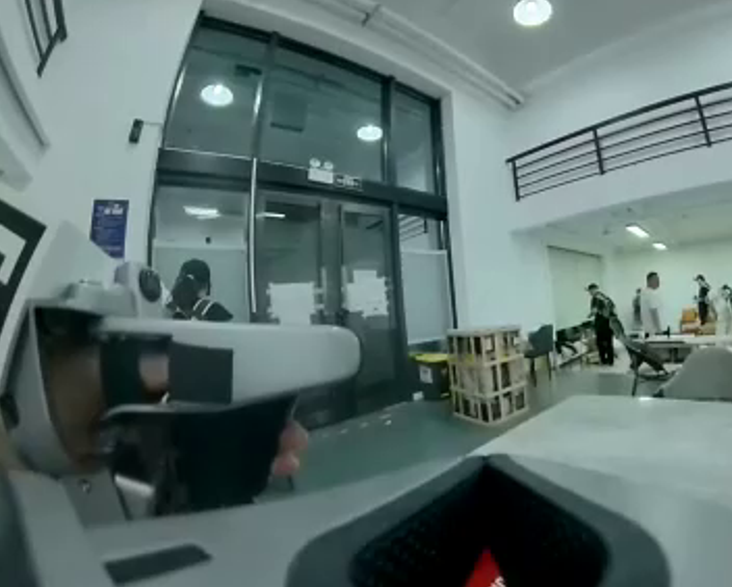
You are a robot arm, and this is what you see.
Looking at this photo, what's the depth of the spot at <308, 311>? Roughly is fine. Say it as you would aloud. Three hundred forty-one centimetres.
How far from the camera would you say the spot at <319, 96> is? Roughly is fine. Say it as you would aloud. Three hundred seventy-four centimetres.
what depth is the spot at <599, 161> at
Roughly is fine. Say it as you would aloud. Three hundred thirty-two centimetres.
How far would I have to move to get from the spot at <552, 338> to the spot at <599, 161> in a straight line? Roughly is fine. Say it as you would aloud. Two hundred sixty-one centimetres.
